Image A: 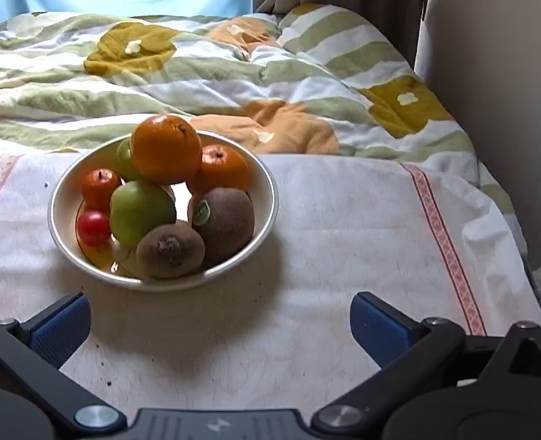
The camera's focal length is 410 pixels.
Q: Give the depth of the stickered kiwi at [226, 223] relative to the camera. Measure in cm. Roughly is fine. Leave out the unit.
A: 31
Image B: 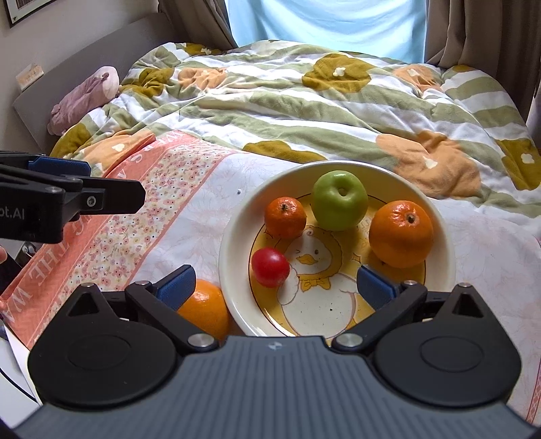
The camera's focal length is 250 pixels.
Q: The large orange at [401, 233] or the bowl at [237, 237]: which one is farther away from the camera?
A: bowl
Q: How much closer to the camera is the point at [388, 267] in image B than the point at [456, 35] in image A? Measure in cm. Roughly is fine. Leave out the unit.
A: 91
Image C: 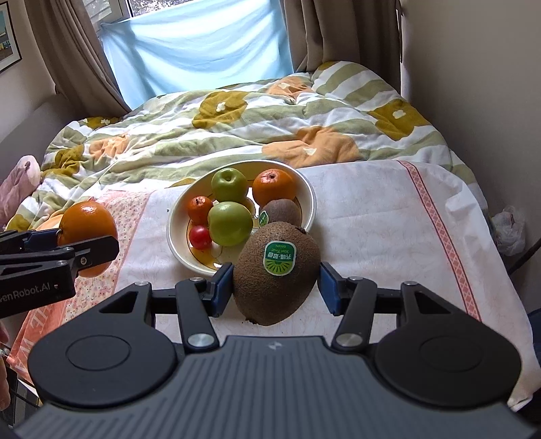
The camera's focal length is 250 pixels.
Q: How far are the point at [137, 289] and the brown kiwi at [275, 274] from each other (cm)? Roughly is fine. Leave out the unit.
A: 6
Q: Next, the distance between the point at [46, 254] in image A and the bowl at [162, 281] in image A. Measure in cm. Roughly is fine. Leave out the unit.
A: 13
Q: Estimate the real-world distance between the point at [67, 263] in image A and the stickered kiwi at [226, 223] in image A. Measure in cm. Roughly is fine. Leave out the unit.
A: 14
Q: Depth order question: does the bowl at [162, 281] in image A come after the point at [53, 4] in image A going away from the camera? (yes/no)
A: no
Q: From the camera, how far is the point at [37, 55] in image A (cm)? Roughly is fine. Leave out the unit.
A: 96
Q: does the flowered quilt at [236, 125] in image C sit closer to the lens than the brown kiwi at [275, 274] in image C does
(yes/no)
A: no
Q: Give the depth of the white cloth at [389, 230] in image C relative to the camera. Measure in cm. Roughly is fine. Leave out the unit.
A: 30
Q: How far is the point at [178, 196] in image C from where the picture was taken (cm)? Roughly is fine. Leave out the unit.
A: 41
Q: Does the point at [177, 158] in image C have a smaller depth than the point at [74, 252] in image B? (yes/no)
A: no
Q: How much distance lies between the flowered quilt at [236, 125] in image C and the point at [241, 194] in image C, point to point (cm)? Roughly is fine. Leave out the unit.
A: 60
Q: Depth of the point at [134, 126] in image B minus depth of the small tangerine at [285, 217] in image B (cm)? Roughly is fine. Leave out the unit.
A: 62
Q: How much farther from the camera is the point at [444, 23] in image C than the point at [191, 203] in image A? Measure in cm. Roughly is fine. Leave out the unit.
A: 26
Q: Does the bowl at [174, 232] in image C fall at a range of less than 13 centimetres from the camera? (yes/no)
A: no
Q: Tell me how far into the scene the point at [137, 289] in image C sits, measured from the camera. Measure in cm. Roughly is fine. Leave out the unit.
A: 8
